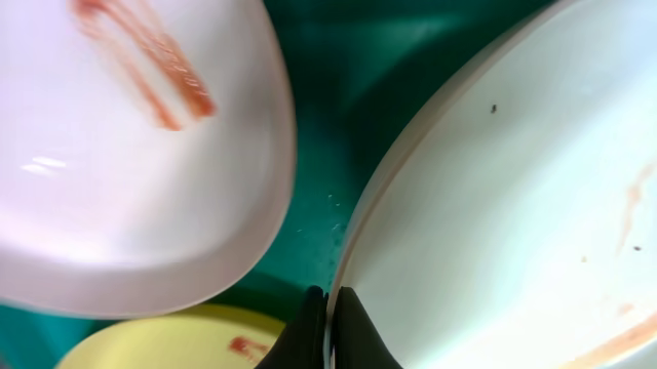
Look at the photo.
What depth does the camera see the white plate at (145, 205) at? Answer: 15.2 centimetres
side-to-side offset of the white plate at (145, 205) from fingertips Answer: left: 8.4 centimetres
